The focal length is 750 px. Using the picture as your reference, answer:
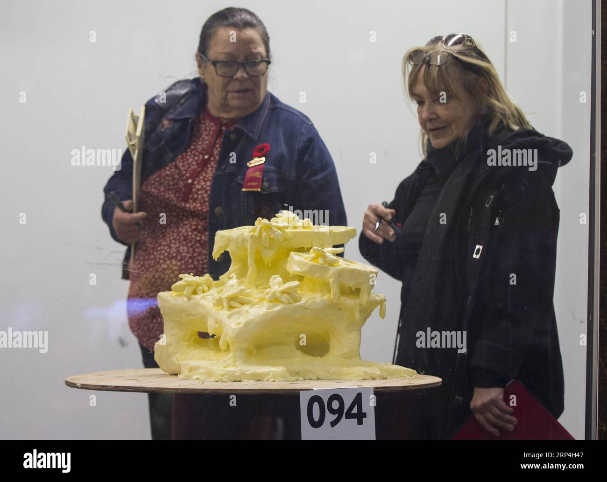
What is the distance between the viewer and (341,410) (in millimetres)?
1992

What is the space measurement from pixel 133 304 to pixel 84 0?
1079 mm

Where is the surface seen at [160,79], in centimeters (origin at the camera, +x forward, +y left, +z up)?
(264, 50, 57)

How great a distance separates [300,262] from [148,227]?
686 mm

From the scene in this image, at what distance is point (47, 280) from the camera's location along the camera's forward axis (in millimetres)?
2598

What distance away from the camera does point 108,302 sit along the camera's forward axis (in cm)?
260

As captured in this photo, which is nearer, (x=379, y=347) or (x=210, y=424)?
(x=210, y=424)

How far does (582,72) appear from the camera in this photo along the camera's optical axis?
258 cm

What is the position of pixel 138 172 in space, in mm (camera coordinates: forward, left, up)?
(2625, 577, 240)

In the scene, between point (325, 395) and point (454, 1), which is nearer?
point (325, 395)

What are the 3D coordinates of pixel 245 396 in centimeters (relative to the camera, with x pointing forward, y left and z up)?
(198, 15, -41)

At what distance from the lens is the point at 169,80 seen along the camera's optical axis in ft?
8.66

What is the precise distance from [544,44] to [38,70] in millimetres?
1762

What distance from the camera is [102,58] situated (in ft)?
8.64

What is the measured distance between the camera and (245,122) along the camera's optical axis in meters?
2.64

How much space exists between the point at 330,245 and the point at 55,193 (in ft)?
3.30

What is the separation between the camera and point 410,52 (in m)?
2.62

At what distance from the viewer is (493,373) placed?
252cm

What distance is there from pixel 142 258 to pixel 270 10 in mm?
973

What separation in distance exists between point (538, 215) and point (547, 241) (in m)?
0.09

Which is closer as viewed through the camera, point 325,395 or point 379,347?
point 325,395
